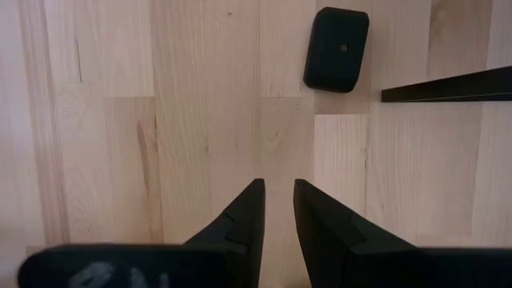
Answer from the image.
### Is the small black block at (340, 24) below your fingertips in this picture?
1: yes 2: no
2

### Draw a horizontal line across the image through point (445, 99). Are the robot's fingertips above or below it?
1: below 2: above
1

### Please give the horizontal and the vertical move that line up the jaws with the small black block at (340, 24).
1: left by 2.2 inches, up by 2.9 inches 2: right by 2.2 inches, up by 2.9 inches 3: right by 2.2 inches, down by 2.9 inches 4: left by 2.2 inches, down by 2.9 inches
2

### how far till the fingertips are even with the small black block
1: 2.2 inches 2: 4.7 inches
2

